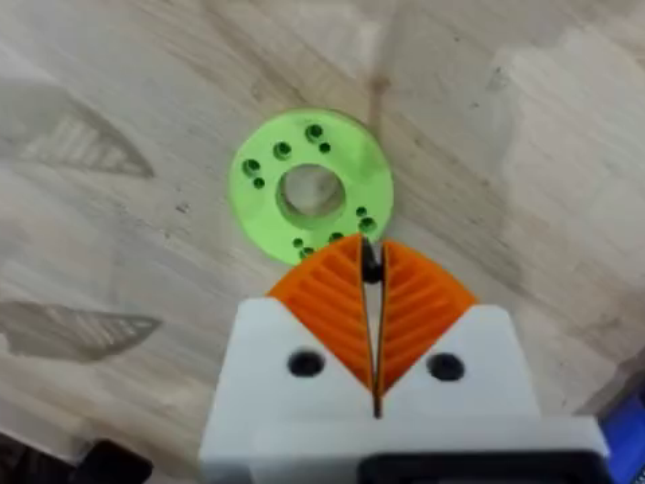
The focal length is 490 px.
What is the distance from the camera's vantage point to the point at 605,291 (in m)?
0.295

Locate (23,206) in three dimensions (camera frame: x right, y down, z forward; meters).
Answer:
(-0.174, -0.021, 0.301)

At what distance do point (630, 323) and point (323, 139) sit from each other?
231mm

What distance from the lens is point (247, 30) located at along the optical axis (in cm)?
24.8

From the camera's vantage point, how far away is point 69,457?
392mm

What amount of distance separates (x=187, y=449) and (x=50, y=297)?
5.90 inches

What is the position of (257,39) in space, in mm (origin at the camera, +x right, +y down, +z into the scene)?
(-32, -102, 249)

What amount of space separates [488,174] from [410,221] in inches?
2.03

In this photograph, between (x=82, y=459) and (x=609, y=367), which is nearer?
(x=609, y=367)

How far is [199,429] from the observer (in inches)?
14.59

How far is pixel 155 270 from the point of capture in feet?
1.029

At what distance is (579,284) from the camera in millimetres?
295

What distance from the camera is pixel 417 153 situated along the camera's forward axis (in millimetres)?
268

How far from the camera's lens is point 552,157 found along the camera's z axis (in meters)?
0.262

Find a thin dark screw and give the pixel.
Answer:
(368, 264)

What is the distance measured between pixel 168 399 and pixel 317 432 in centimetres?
28.2

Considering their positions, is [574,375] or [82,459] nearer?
[574,375]

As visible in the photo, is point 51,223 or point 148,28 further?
point 51,223

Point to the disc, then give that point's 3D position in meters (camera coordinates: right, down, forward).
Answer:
(312, 188), at (-0.005, -0.030, 0.278)
